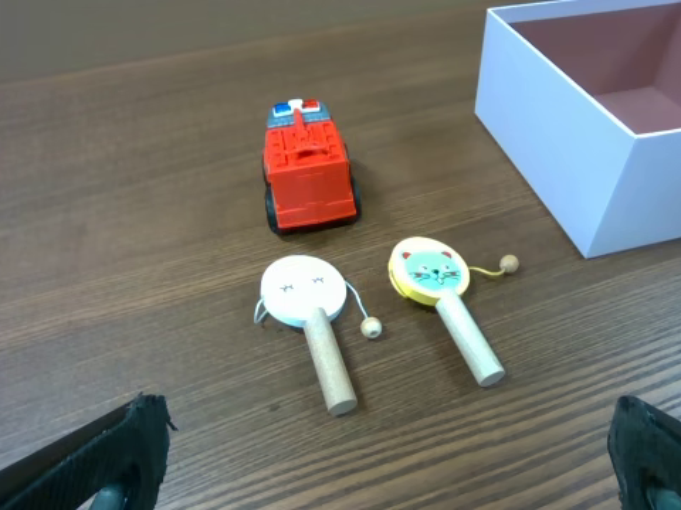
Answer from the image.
### What's the approach distance from the fingertips to the red toy truck? No need to be exact. Spell it out.
Twenty centimetres

### Is the gripper currently to the right of the red toy truck, so that it must move left? True or false?
True

